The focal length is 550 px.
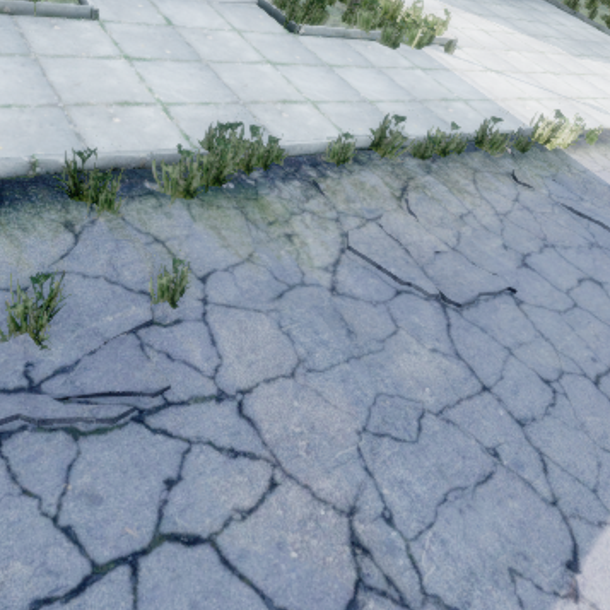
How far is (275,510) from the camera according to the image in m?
3.01

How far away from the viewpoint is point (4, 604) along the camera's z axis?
234 centimetres

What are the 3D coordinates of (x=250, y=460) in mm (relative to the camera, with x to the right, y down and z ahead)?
(-316, 859, 3145)

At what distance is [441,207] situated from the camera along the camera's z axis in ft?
18.7

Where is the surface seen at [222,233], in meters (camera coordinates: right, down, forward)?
(-0.68, -0.60, 4.40)

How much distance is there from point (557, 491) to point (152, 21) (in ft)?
22.7

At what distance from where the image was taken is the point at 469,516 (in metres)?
3.37

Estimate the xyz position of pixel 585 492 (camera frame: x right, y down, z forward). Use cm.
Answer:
(182, 121, 379)

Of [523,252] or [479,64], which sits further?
[479,64]

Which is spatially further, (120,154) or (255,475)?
(120,154)

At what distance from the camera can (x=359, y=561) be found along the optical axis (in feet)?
9.76

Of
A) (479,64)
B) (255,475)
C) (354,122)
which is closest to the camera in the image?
(255,475)

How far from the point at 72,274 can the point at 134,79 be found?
312cm

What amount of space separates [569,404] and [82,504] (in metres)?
3.50

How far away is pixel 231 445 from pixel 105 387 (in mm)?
788

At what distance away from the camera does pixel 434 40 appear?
997cm

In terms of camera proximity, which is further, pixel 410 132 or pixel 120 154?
pixel 410 132

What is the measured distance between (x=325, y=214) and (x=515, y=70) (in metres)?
7.62

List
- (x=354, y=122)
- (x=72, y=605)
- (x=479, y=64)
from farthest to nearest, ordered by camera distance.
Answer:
(x=479, y=64)
(x=354, y=122)
(x=72, y=605)

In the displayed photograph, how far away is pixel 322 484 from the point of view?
320 cm

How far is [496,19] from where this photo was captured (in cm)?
1326

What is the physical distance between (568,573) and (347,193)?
3.49 meters

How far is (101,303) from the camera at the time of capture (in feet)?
11.4
